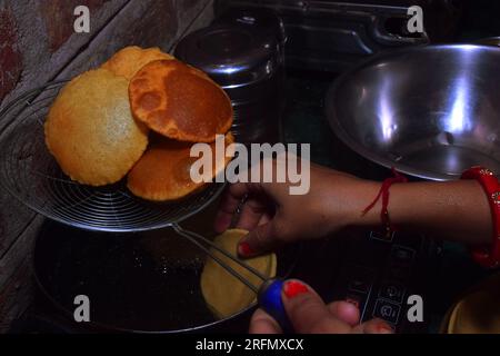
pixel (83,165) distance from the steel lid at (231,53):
31.2 cm
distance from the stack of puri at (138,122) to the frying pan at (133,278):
17.0 cm
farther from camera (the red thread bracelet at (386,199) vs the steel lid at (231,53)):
the steel lid
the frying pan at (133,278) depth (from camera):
85.6 cm
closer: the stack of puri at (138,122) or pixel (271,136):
the stack of puri at (138,122)
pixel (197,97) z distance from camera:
79.3 cm
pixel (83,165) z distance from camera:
78.2 cm
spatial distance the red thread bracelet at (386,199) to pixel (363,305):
11.2 cm
